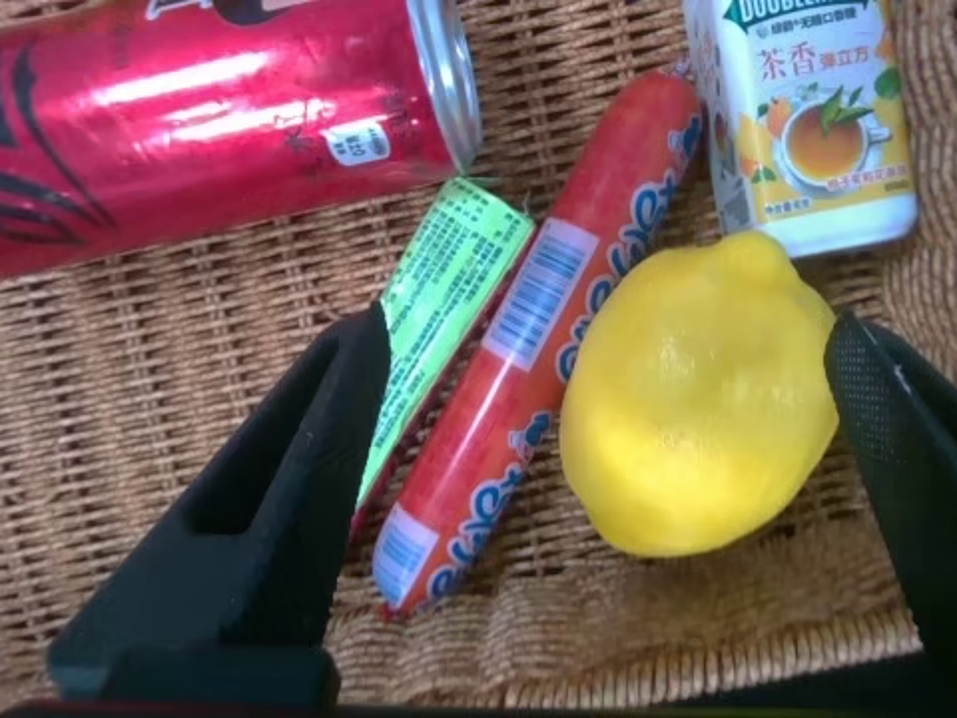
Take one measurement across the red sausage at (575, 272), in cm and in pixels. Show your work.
Physical size ≈ 17.2 cm
Opposite edges: (387, 611), (686, 74)
Size in the image = sqrt((686 - 387)^2 + (611 - 74)^2) = 615 px
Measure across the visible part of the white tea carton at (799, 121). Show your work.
Physical size ≈ 4.7 cm
Opposite edges: (711, 134), (902, 106)
Size in the image = sqrt((902 - 711)^2 + (134 - 106)^2) = 193 px
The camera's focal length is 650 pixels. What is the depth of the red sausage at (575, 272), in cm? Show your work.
Depth = focal length * physical size / size in the image = 650 * 17.2 / 615 = 18.2 cm
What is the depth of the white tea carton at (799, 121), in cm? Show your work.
Depth = focal length * physical size / size in the image = 650 * 4.7 / 193 = 15.8 cm
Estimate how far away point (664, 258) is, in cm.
15.7
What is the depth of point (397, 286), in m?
0.19
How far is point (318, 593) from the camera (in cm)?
9.0
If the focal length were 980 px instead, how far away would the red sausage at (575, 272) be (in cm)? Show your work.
Depth = focal length * physical size / size in the image = 980 * 17.2 / 615 = 27.4 cm
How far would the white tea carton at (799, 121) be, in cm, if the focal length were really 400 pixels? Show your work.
Depth = focal length * physical size / size in the image = 400 * 4.7 / 193 = 9.7 cm
